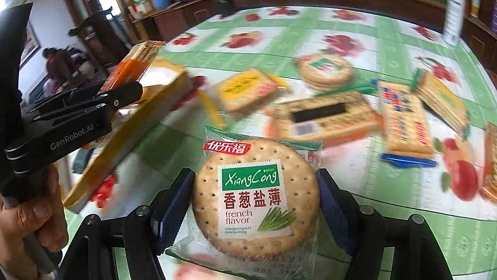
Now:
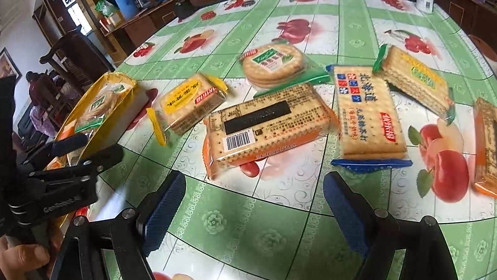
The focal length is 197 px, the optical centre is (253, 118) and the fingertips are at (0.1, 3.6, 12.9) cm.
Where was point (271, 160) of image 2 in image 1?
[328, 150]
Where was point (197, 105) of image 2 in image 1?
[261, 95]
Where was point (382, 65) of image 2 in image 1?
[417, 85]
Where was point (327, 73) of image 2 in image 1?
[371, 86]
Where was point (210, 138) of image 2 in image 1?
[273, 125]
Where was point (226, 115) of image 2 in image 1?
[293, 107]
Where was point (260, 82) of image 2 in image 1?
[317, 84]
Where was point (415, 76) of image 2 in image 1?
[442, 98]
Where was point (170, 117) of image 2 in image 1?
[228, 103]
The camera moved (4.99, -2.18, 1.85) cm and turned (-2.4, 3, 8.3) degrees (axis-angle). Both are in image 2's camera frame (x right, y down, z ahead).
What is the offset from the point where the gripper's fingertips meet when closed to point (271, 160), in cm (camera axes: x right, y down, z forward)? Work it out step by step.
Match in image 1: (328, 150)
Lens distortion: too large to triangulate
Depth ≈ 16.3 cm
Right of the camera = (x − centre x) × depth / focal length = (271 − 253) × 16.3 / 197 = 1.5 cm
Down from the camera = (y − centre y) × depth / focal length = (160 − 118) × 16.3 / 197 = 3.5 cm
From the fingertips = (right, down, depth) − fingertips = (1.5, 3.5, 16.3) − (0.1, 3.6, 12.9) = (1.4, -0.1, 3.4) cm
Between the fingers? no
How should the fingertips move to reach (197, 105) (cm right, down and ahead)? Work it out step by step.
Match in image 1: (261, 95)
Lens distortion: small
Without the rotation = (261, 95) rotated by (2.4, -3, -8.3) degrees = (247, 86)
Parallax in x = 247 − 197 = 50 px
Pixels from centre = 247 − 253 = -6 px
Depth = (focal length × move right − pixels from centre × move ahead) / parallax = (197 × 4.99 − (-6) × 1.85) / 50 = (983.03 − (-11.1)) / 50 = 994.13 / 50 = 19.9 cm
Right of the camera ≈ -5.8 cm
Down from the camera ≈ -1.4 cm
From the fingertips = (right, down, depth) − fingertips = (-5.8, -1.4, 19.9) − (0.1, 3.6, 12.9) = (-5.9, -5.0, 7.0) cm
Between the fingers? no
